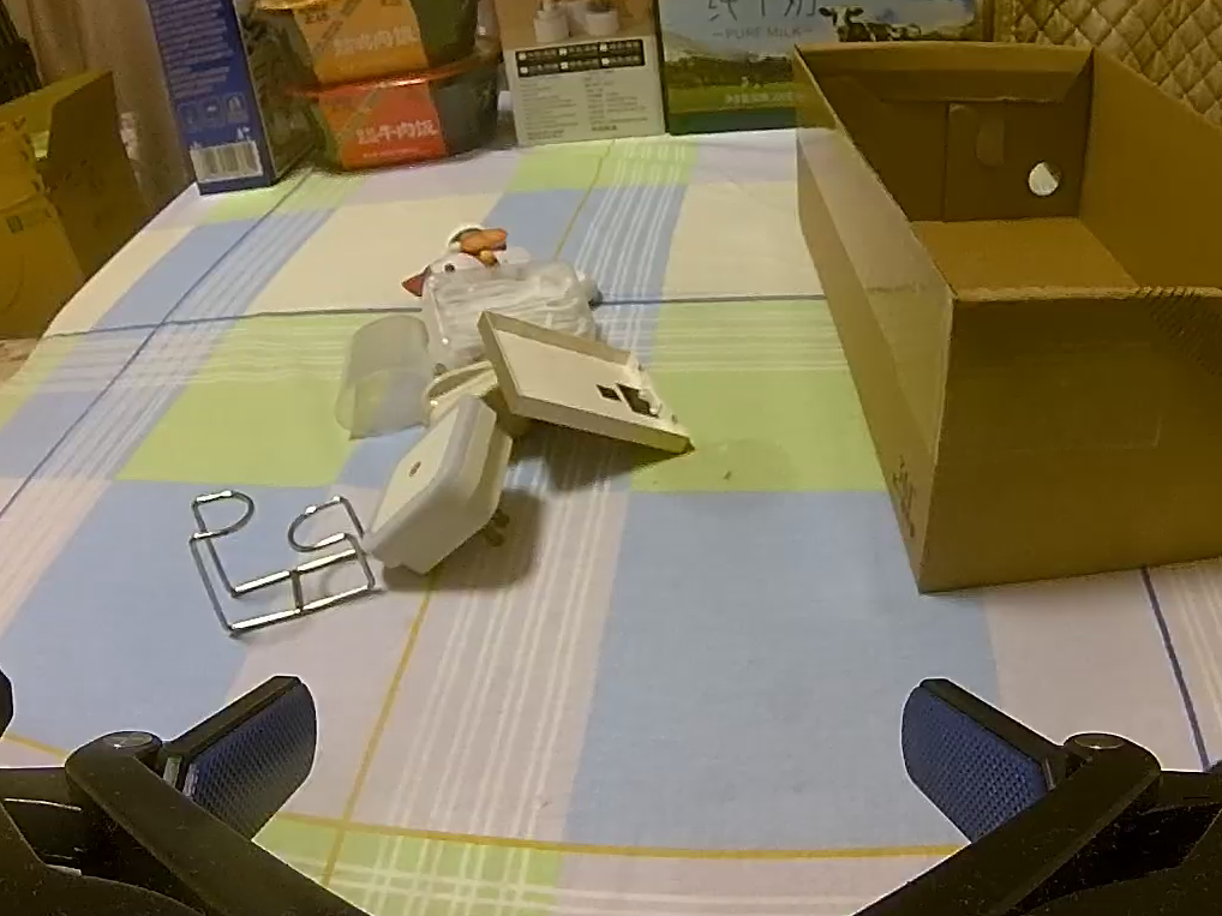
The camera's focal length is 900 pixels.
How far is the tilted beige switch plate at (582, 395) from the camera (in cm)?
43.8
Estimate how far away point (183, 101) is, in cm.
70.0
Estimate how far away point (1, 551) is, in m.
0.402
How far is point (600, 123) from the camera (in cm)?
72.4
